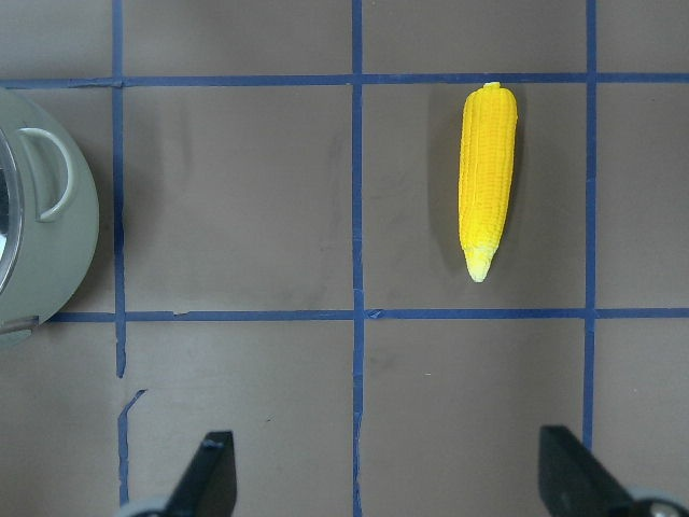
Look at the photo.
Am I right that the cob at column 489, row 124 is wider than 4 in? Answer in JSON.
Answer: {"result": false}
